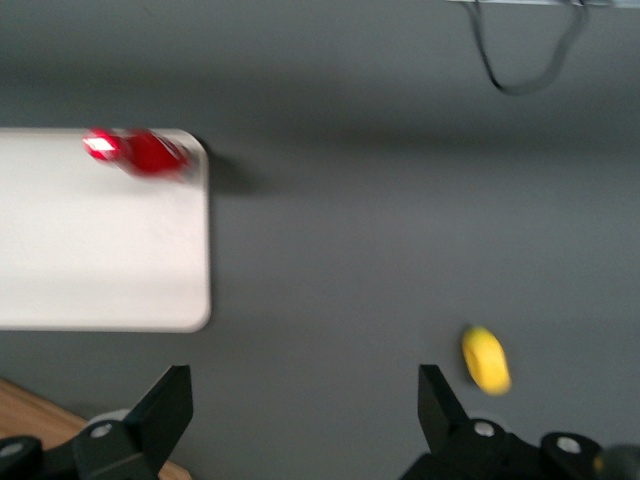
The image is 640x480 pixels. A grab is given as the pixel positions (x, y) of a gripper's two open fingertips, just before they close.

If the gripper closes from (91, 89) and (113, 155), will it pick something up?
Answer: No

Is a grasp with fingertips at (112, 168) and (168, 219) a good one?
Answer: No

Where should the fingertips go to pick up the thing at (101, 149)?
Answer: [[121, 121], [125, 177]]

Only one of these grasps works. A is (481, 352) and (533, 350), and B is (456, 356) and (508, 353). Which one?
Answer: B

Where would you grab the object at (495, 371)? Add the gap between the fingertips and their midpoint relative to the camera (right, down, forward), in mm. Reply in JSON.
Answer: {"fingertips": [[454, 360], [510, 352]], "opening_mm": 78, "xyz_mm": [214, 157, 520]}

